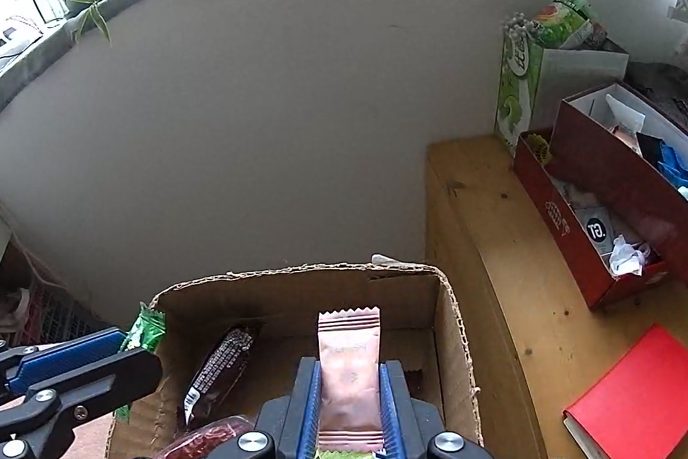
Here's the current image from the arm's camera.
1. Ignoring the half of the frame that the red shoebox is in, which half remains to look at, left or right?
left
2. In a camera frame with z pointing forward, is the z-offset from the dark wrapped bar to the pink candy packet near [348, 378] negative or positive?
negative
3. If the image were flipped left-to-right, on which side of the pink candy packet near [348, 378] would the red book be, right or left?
left
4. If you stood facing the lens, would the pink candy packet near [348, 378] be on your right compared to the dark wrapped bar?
no
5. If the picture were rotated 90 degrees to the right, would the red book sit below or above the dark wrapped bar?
below
